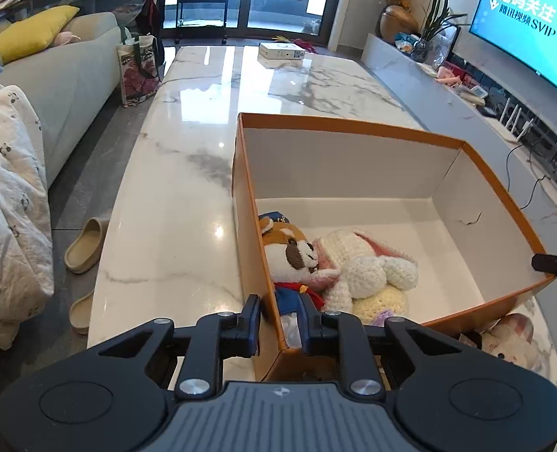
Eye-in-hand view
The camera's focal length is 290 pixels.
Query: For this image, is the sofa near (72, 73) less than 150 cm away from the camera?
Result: yes
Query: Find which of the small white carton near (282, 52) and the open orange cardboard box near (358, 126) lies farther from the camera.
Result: small white carton
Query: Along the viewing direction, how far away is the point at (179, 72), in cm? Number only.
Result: 59.5
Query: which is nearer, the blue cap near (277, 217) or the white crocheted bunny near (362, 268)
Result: white crocheted bunny
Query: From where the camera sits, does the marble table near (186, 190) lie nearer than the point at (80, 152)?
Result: yes
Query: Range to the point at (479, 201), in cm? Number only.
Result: 31.4
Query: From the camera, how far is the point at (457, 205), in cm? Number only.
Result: 35.1
